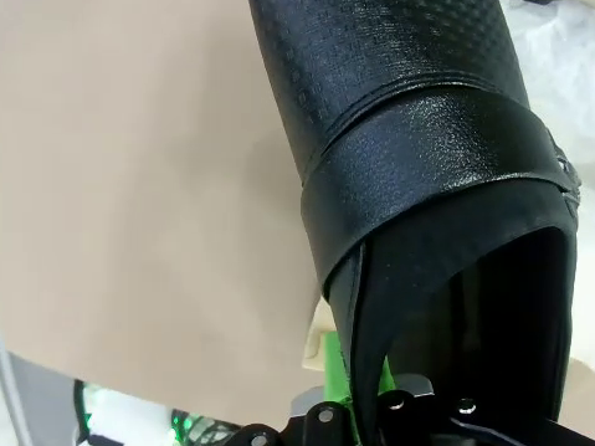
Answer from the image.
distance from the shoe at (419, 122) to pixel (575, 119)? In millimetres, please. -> 260
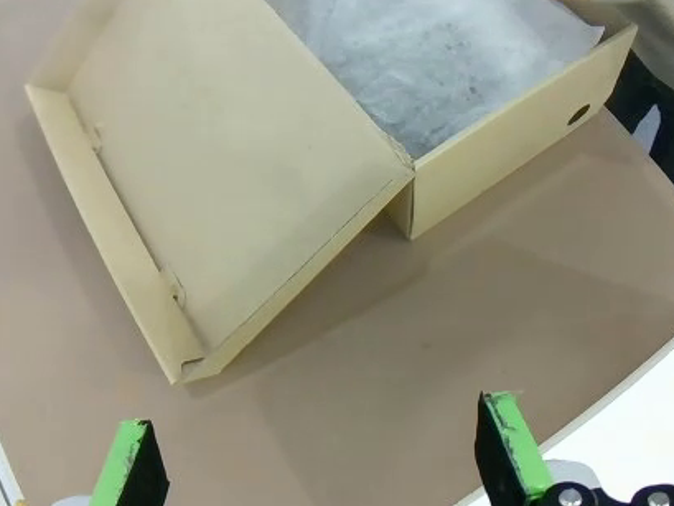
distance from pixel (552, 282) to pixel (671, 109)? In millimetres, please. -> 404
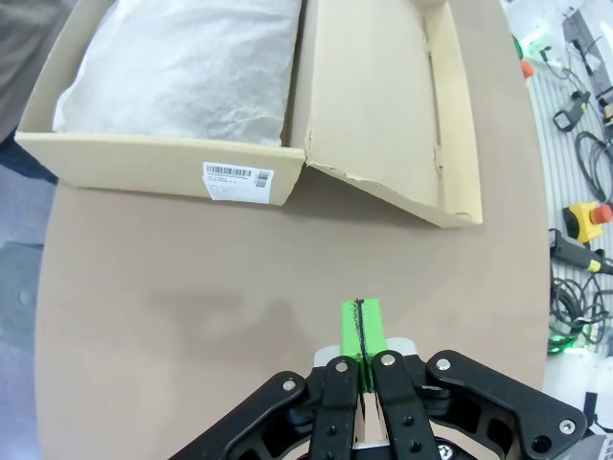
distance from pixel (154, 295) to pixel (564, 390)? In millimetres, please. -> 611
